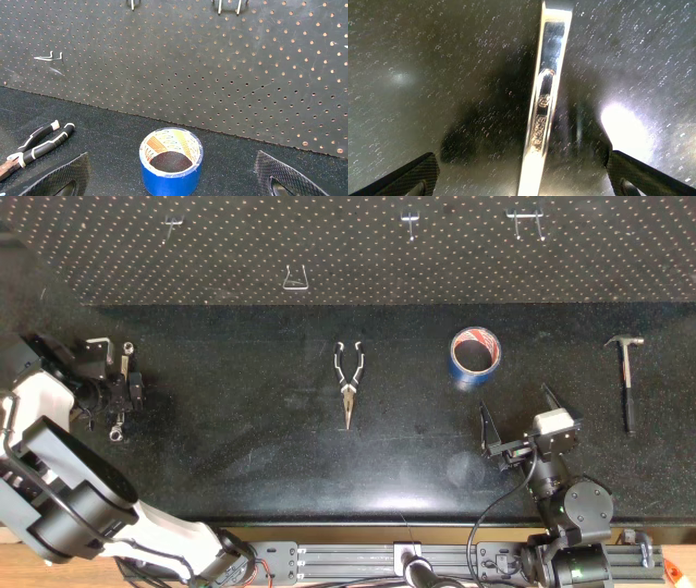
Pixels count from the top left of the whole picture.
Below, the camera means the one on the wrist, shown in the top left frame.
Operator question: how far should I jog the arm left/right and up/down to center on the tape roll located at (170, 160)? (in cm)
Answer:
left by 0.6; down by 15.1
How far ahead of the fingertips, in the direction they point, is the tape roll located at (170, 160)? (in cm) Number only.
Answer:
13.6
